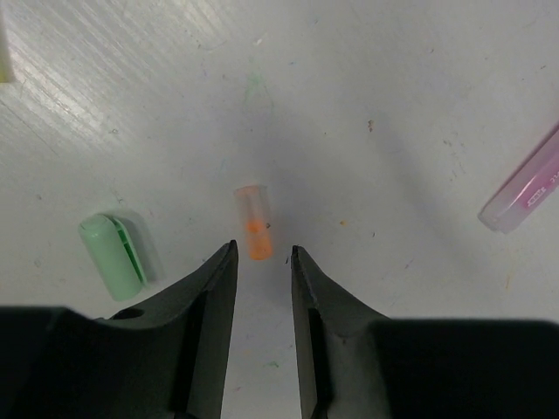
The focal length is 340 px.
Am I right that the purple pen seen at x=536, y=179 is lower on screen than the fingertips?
No.
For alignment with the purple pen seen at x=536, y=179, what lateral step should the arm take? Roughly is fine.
The lateral move that lines the hand up with the purple pen seen at x=536, y=179 is 0.15 metres right.
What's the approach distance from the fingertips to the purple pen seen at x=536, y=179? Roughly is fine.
For the fingertips to be even with the purple pen seen at x=536, y=179, the arm must advance 0.06 metres.
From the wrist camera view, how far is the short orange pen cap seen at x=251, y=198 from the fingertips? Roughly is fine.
The separation between the fingertips and the short orange pen cap seen at x=251, y=198 measures 0.04 metres.
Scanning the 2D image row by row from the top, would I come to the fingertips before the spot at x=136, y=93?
No.
